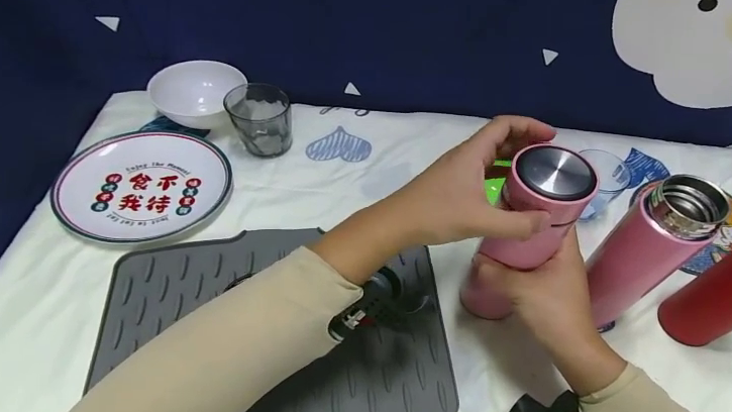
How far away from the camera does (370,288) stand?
334 millimetres

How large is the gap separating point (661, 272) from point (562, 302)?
96mm

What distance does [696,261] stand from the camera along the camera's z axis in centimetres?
51.5

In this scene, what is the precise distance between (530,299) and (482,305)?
0.382ft

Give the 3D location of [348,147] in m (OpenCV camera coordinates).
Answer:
(-0.021, -0.084, 0.636)

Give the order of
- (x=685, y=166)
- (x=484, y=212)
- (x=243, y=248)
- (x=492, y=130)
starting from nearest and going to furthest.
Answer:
(x=484, y=212) → (x=492, y=130) → (x=243, y=248) → (x=685, y=166)

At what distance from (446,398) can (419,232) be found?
0.210 m

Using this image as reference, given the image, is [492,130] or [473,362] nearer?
[492,130]

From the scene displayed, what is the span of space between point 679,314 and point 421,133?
15.72 inches

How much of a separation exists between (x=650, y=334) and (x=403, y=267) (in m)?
0.278

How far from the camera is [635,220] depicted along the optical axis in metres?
0.369

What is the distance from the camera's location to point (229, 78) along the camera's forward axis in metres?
0.645

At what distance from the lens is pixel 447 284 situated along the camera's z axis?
0.495 m

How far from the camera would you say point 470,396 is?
419 millimetres

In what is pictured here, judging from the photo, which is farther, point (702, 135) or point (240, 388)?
point (702, 135)

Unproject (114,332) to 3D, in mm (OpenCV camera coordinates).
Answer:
(-227, 128, 460)

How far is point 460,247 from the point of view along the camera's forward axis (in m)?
0.538

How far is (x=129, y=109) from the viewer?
66.0 cm

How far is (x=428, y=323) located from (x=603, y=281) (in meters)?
0.174

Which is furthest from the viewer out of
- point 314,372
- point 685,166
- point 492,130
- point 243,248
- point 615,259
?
point 685,166

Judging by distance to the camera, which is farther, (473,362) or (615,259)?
(473,362)

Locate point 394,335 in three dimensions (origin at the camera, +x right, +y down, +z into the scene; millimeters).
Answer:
(27, 140, 453)

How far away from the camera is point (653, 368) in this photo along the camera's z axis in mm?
435
